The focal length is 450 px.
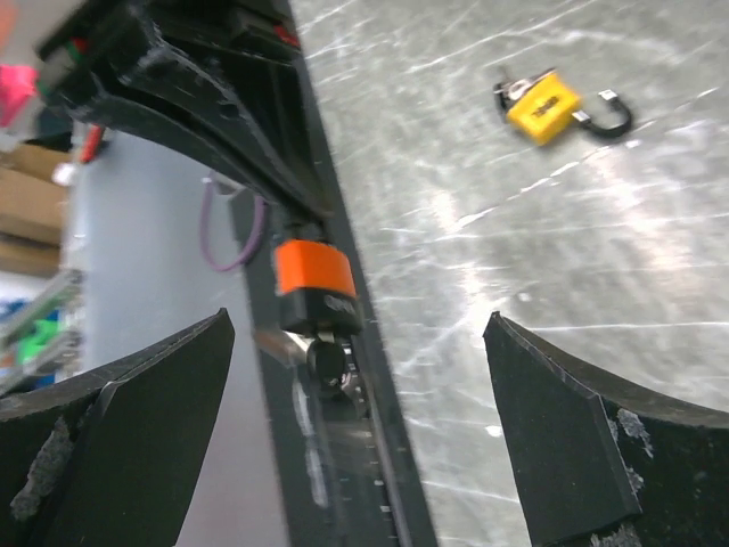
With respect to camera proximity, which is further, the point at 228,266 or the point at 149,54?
the point at 228,266

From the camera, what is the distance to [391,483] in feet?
1.258

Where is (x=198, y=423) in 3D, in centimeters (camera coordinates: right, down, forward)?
(-4.8, 4.2, 12.3)

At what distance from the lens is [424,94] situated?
465 mm

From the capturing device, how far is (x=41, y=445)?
0.215 feet

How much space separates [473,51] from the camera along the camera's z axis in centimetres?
44.4

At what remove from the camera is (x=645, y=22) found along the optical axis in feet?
1.171

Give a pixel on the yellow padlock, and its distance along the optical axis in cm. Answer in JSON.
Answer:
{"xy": [545, 109], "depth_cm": 35.7}

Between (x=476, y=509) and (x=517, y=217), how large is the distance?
0.768 ft

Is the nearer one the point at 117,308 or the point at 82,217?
the point at 117,308

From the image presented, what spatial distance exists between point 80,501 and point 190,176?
2.164 feet

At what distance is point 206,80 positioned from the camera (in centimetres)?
16.9

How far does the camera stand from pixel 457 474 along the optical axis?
352 millimetres

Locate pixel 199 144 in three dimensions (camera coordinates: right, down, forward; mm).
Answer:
(-77, -56, 197)

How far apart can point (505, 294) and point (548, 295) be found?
0.112 feet

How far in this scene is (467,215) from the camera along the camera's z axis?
0.403m

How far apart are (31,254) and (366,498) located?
7.816 ft

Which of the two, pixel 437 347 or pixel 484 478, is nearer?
pixel 484 478
